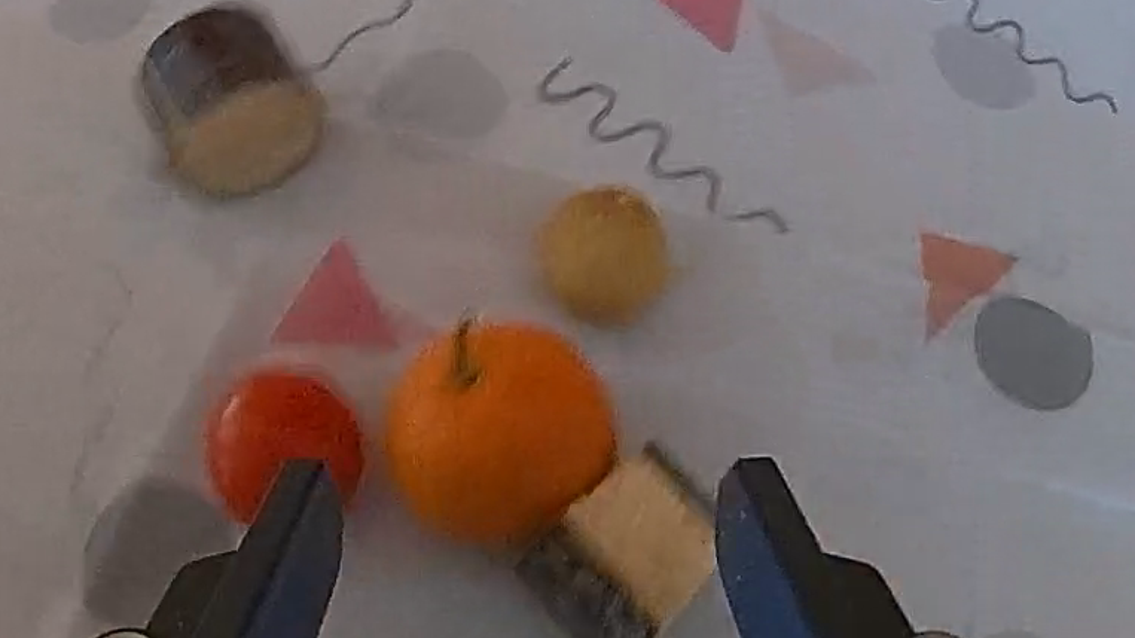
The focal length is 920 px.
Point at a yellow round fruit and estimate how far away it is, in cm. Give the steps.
Position in the image: (601, 253)
Opposite edges: (596, 188), (610, 327)
Span in pixels = √((610 − 596)² + (327 − 188)²) = 140 px
Actual span ≈ 2.7 cm
Depth = focal length × actual span ÷ span in pixels = 920 × 2.7 ÷ 140 = 17.7 cm
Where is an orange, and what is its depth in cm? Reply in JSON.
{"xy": [497, 432], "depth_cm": 14.0}
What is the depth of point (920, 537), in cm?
16.0
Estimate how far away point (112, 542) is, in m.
0.15
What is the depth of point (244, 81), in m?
0.18
